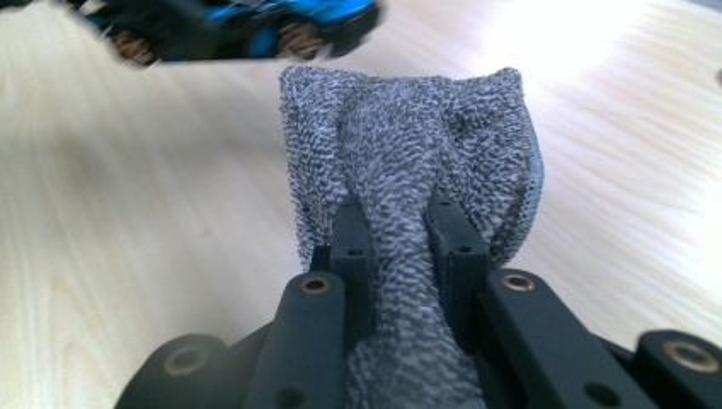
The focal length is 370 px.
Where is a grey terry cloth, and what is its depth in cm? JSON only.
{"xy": [392, 138], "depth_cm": 10.7}
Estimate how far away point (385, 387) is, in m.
0.068
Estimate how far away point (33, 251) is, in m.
0.213
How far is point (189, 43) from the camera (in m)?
0.166
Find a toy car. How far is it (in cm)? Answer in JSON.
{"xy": [166, 29], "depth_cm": 16.3}
